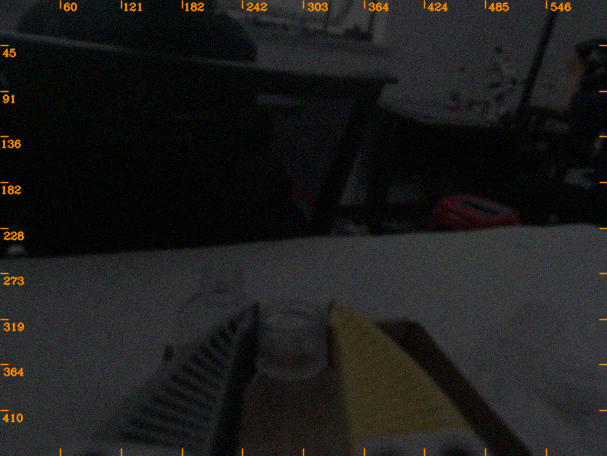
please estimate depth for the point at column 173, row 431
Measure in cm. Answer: 8.0 cm
